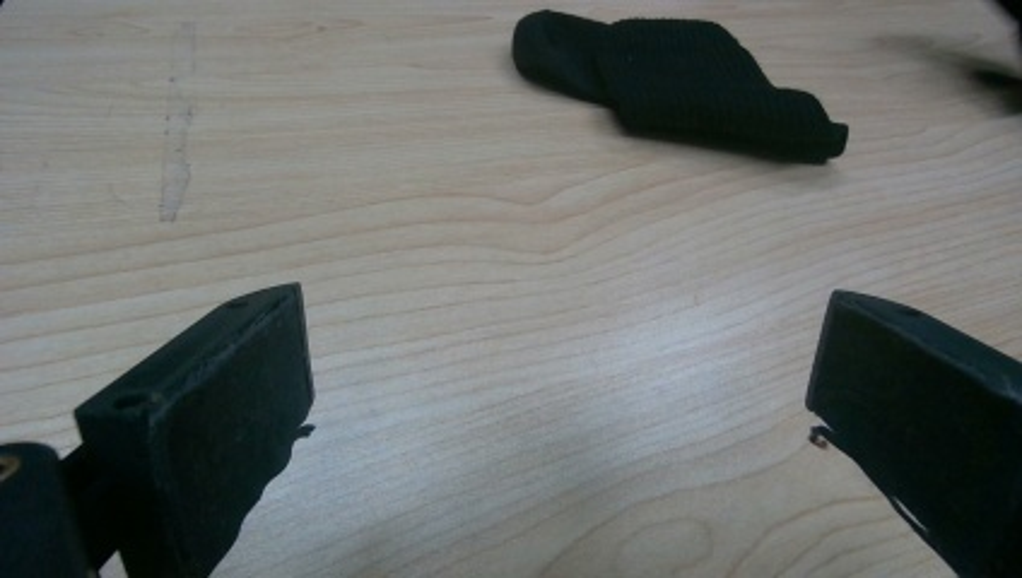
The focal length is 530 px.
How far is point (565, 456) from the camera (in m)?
0.130
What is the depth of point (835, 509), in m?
0.128
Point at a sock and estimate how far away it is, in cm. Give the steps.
Location: (688, 83)
Edges: (513, 48), (823, 106)
Size in pixels = sqrt((823 - 513)^2 + (106 - 48)^2) = 315 px
Actual size: about 13.7 cm
Depth = focal length * actual size / size in pixels = 530 * 13.7 / 315 = 23.1 cm
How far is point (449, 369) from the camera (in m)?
0.143
